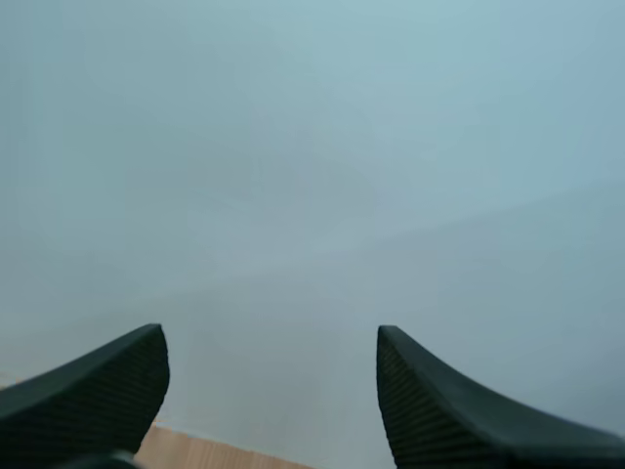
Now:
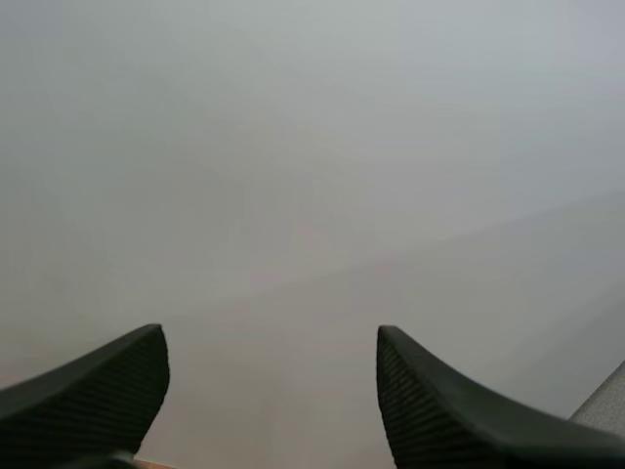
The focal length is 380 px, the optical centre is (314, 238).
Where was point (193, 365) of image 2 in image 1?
[236, 342]
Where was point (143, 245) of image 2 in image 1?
[171, 206]
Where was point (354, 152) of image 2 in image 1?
[440, 75]
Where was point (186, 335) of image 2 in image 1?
[226, 309]
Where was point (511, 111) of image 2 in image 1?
out of view
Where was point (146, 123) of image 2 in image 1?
[164, 46]
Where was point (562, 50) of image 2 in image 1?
out of view
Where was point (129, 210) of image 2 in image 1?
[152, 163]
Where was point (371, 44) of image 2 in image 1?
out of view
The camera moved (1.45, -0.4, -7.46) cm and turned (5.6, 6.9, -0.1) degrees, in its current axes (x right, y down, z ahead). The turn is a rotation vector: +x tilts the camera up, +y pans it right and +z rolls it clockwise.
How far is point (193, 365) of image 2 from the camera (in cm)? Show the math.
Match in image 1: (236, 342)
Lens distortion: small
With the camera's turn undone = (236, 342) rotated by (-5.6, -6.9, 0.1) degrees = (183, 387)
Disparity in y = 387 − 365 = 22 px
Pixels from centre = 387 − 238 = 149 px
Depth = (focal length × move down − pixels from centre × move ahead) / disparity = (380 × (-0.4) − 149 × (-7.46)) / 22 = (-152 − (-1111.54)) / 22 = 959.54 / 22 = 43.6 cm
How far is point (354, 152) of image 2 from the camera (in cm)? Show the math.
Match in image 1: (440, 75)
Lens distortion: small
With the camera's turn undone = (440, 75) rotated by (-5.6, -6.9, 0.1) degrees = (388, 122)
Disparity in x = 388 − 354 = 34 px
Pixels from centre = 388 − 314 = 74 px
Depth = (focal length × move right − pixels from centre × move ahead) / disparity = (380 × 1.45 − 74 × (-7.46)) / 34 = (551 − (-552.04)) / 34 = 1103.04 / 34 = 32.4 cm
